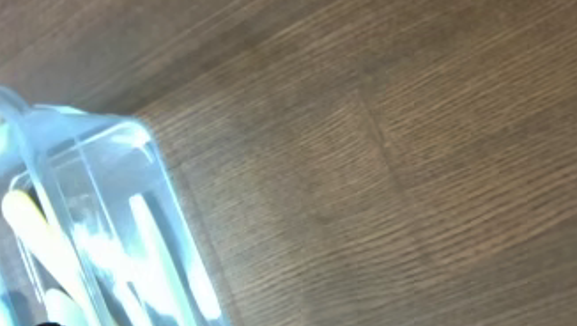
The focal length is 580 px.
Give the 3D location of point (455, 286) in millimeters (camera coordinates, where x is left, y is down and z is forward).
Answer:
(-81, 59, 272)

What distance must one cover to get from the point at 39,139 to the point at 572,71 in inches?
10.78

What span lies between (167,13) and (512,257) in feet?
0.72

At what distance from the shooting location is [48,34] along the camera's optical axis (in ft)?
1.13

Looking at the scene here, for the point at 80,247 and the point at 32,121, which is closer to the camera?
the point at 32,121

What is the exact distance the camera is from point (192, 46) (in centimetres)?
31.2

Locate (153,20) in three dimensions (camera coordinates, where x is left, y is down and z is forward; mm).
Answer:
(72, -78, 320)

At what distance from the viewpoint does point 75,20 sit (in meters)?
0.34

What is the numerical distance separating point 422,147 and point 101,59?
186mm

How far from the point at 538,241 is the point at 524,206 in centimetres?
1.8

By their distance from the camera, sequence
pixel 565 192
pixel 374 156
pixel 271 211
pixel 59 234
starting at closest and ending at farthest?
pixel 565 192, pixel 374 156, pixel 271 211, pixel 59 234

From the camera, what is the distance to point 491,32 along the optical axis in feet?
0.84

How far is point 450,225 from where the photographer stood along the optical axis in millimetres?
271

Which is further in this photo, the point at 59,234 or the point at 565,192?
the point at 59,234

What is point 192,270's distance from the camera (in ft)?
1.05

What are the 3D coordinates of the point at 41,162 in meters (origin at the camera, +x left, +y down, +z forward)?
(0.129, -0.001, 0.320)

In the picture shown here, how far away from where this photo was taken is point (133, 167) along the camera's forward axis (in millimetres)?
329

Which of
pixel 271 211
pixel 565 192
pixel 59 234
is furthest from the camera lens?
pixel 59 234

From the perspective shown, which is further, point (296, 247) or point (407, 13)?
point (296, 247)

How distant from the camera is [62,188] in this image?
34.6cm

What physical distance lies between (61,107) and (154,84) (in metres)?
0.06

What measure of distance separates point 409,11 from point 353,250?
12.1cm

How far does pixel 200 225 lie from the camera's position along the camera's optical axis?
31.9 cm
